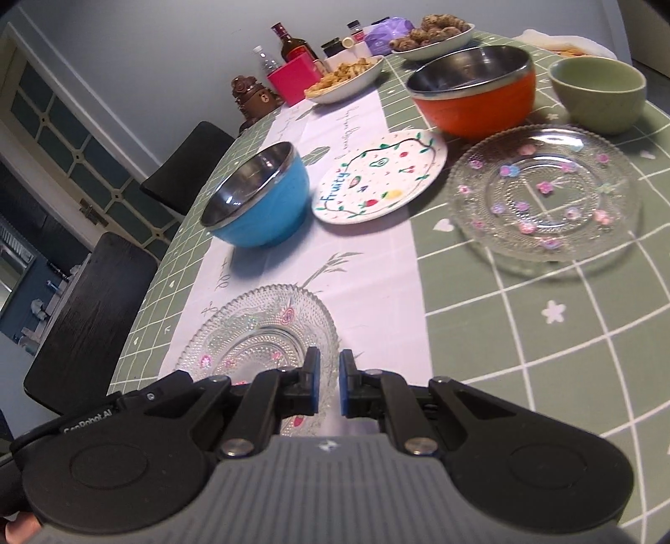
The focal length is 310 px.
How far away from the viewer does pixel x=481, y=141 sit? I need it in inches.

9.0 in.

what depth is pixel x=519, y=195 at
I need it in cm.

19.7 cm.

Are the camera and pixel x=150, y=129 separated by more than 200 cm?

No.

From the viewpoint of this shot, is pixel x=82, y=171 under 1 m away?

No.

